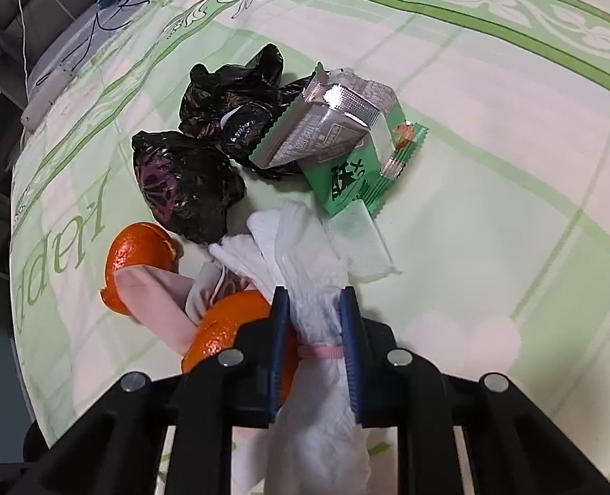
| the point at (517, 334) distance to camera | 11.0 centimeters |
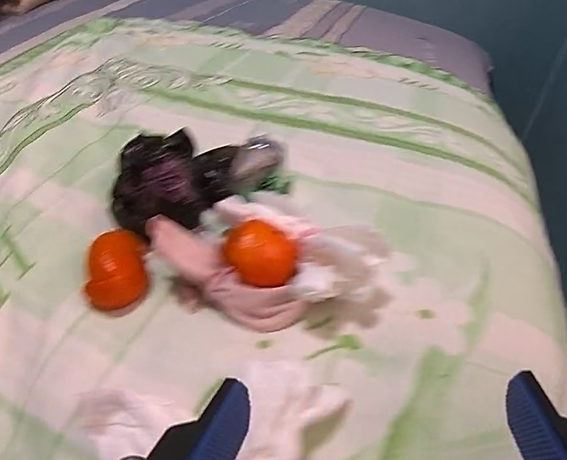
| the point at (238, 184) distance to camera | 36.1 centimeters |
